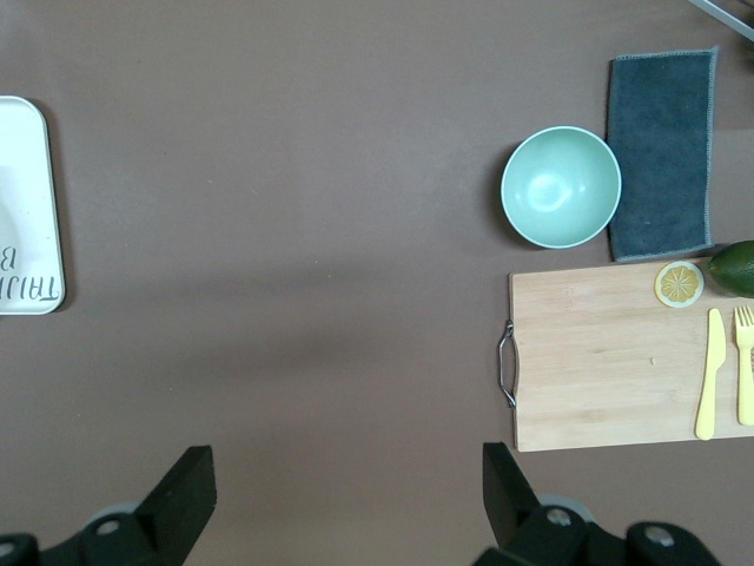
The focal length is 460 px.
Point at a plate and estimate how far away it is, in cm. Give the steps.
Location: (32, 288)
Endpoints: (32, 104), (32, 314)
Span in the image = 314 − 104 = 210 px
Actual span ≈ 26.2 cm
Depth = focal length × actual span / span in the image = 460 × 26.2 / 210 = 57.4 cm
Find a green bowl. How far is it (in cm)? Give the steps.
Location: (561, 177)
Endpoints: (560, 126), (560, 248)
Span in the image = 248 − 126 = 122 px
Actual span ≈ 13.5 cm
Depth = focal length × actual span / span in the image = 460 × 13.5 / 122 = 50.9 cm
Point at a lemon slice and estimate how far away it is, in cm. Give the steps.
Location: (679, 282)
Endpoints: (654, 284), (703, 284)
Span in the image = 703 − 654 = 49 px
Actual span ≈ 6.0 cm
Depth = focal length × actual span / span in the image = 460 × 6.0 / 49 = 56.3 cm
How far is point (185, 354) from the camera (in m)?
0.594
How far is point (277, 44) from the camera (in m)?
0.536
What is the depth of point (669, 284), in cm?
55.5
